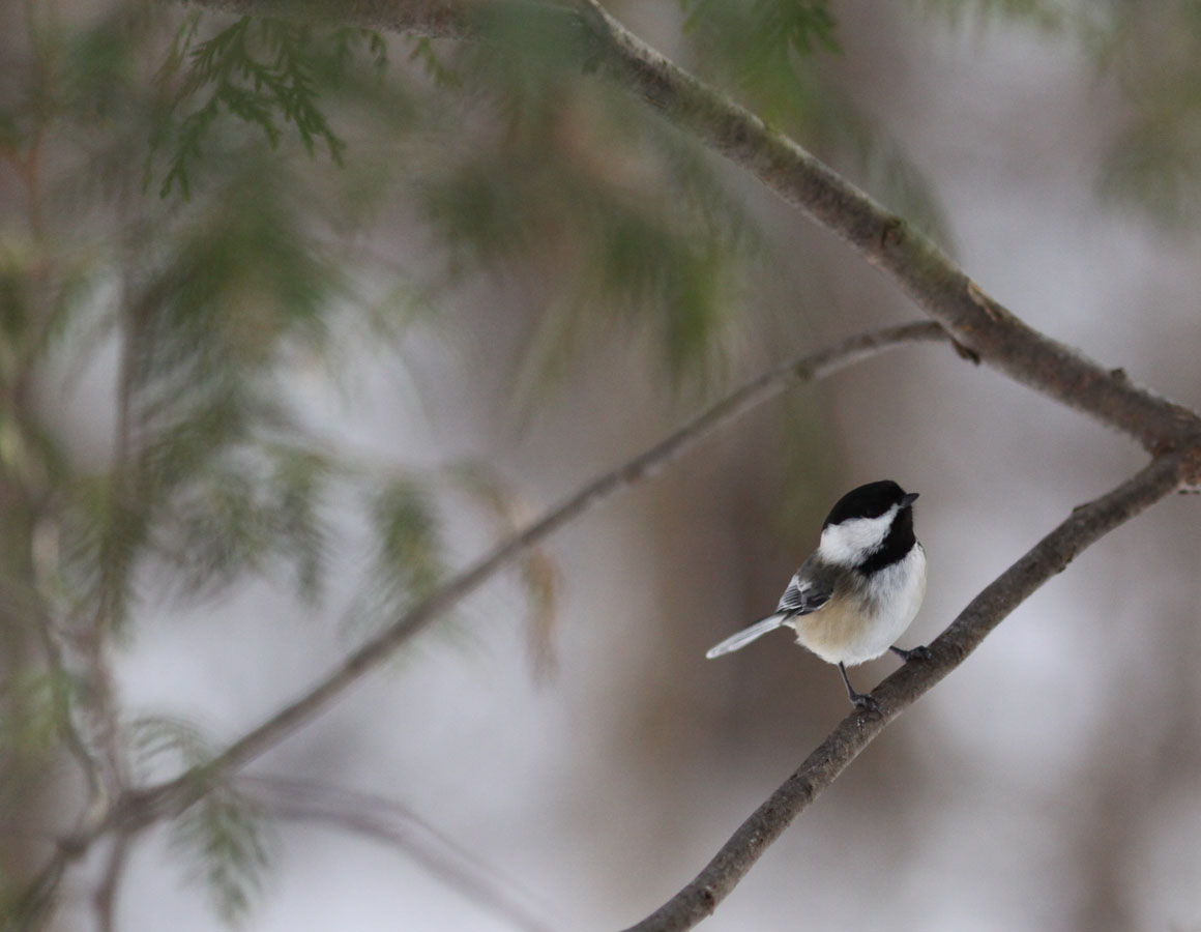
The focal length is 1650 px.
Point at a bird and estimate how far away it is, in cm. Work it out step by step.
Location: (854, 585)
Edges: (813, 652), (909, 494)
Span in the image = sqrt((909 - 813)^2 + (652 - 494)^2) = 185 px
True span ≈ 7.2 cm
Depth = focal length * true span / span in the image = 1650 * 7.2 / 185 = 64.2 cm
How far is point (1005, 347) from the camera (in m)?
0.759
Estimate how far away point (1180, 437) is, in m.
0.759
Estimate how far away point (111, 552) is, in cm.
92.7
